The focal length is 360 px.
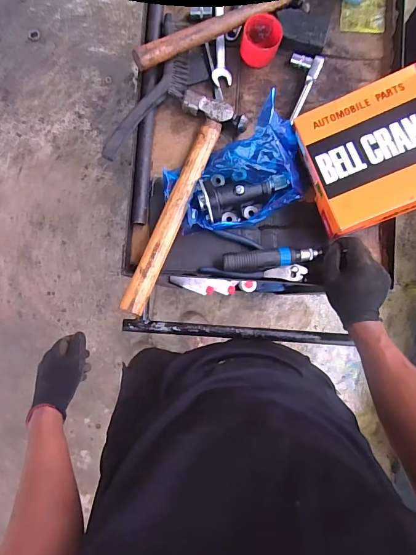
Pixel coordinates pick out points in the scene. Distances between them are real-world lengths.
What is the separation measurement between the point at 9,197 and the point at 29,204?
0.259 feet

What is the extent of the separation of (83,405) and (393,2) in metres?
1.49

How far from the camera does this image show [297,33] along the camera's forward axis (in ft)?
2.05

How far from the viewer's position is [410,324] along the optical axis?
143.7cm

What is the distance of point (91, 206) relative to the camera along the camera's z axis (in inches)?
57.15

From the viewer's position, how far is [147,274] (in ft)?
1.86

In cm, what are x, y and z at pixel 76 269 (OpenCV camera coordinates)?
(-51.9, -3.3, 142.1)

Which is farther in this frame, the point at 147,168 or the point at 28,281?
the point at 28,281

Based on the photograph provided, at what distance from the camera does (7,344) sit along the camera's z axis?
1393mm

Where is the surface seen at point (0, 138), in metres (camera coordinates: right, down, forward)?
(-0.813, -0.545, 1.418)

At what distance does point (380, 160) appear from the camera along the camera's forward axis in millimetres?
528

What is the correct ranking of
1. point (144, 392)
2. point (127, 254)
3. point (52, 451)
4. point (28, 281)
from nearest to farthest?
point (52, 451)
point (144, 392)
point (127, 254)
point (28, 281)

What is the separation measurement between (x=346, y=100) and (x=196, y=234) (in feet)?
1.02

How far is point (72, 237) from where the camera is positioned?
4.702 feet

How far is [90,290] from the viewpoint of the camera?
4.676ft

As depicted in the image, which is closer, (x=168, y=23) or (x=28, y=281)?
(x=168, y=23)

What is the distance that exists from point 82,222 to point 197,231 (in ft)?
3.17

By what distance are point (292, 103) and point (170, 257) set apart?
35.2cm

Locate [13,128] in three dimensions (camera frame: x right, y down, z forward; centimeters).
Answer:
(-76.4, -58.8, 142.3)

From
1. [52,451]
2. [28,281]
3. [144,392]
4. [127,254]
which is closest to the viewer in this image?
[52,451]

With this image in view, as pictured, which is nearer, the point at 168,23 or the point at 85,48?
the point at 168,23

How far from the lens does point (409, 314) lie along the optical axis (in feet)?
4.74

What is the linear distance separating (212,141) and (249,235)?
0.17 m
